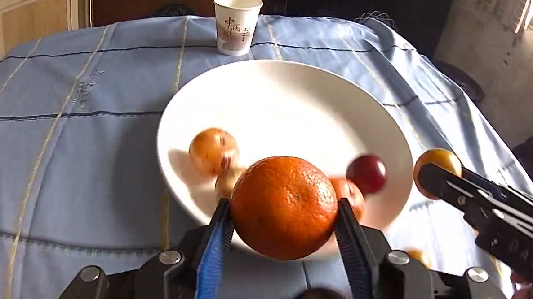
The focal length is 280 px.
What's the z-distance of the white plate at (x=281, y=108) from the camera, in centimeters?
33.3 centimeters.

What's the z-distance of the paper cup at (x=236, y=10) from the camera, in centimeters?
35.4 centimeters.

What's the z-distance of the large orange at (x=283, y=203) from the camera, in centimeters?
10.6 centimeters.

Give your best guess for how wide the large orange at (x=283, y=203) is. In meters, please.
0.044 meters.

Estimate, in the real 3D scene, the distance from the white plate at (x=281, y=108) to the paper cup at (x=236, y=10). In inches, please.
6.2 inches.

